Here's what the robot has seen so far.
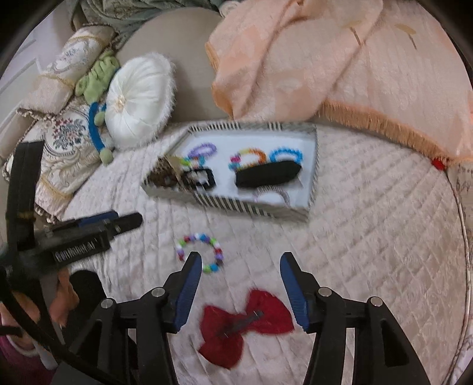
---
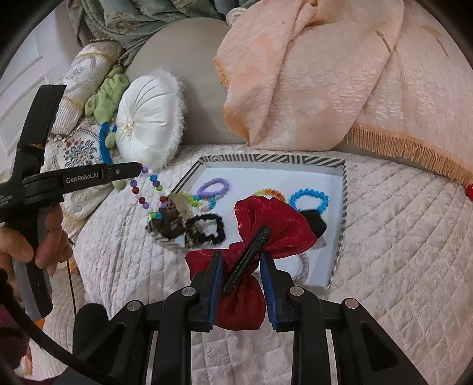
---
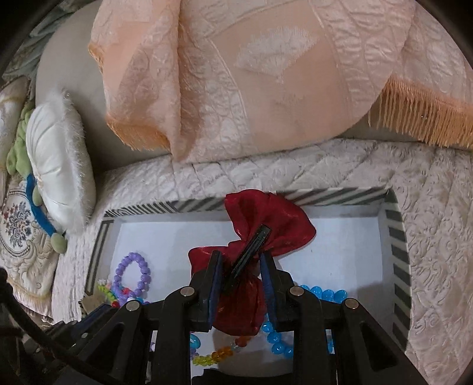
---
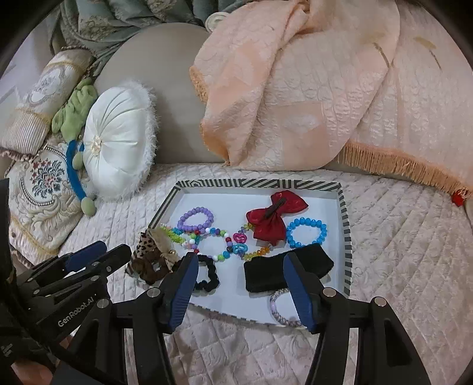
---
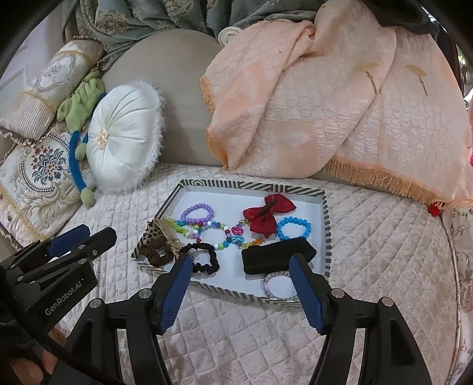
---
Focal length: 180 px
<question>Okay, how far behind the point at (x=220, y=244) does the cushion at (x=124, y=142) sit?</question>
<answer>roughly 10.4 centimeters</answer>
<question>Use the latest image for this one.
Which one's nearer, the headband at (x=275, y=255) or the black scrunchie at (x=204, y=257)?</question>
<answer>the headband</answer>
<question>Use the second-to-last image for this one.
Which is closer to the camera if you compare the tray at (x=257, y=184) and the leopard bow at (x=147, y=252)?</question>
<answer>the leopard bow</answer>
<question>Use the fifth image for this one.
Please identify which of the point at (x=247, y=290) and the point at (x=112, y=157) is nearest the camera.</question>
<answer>the point at (x=247, y=290)</answer>
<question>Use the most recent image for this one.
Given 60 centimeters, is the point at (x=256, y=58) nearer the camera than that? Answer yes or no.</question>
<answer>yes</answer>
